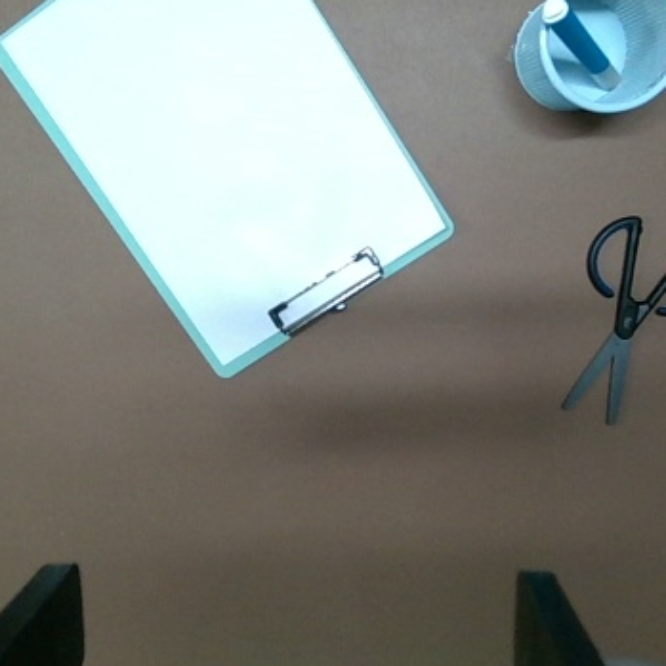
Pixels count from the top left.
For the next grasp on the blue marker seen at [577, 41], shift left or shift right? right
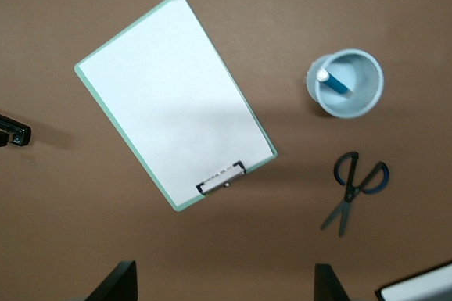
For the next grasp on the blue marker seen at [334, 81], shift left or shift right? right
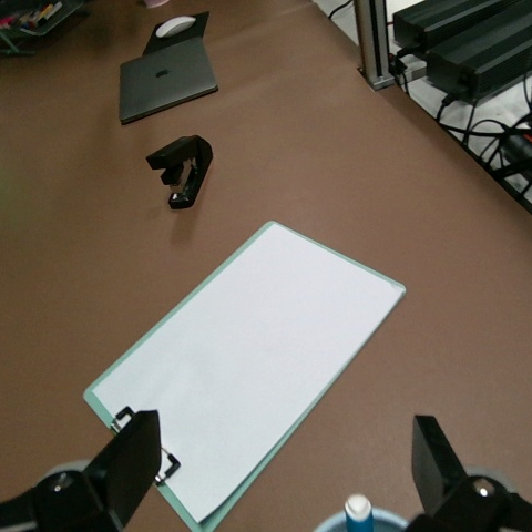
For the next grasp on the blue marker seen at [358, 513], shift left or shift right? right
